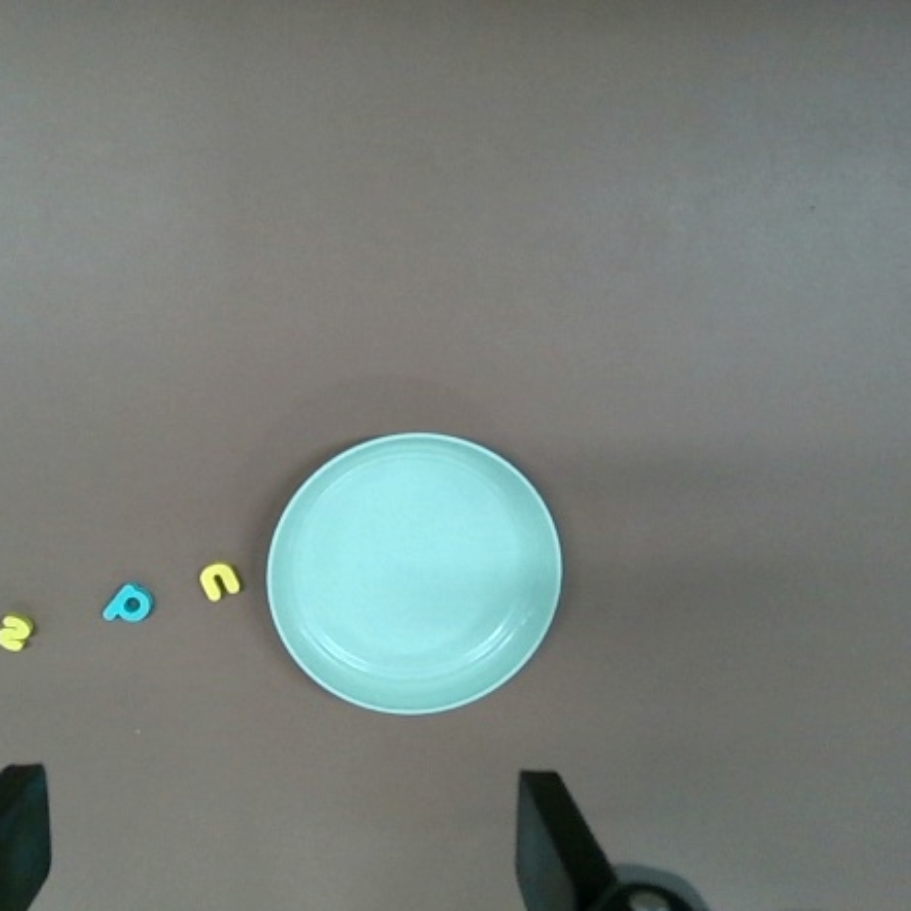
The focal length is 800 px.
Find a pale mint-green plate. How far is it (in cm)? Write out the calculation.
Pixel: (413, 555)
Endpoints: (311, 676), (517, 471)
Span in pixels = sqrt((517 - 311)**2 + (676 - 471)**2) = 291 px
Actual span ~ 19.8 cm
Depth = focal length * actual span / span in pixels = 800 * 19.8 / 291 = 54.4 cm
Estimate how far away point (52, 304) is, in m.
0.512
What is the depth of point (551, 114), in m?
0.492
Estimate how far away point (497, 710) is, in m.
0.585
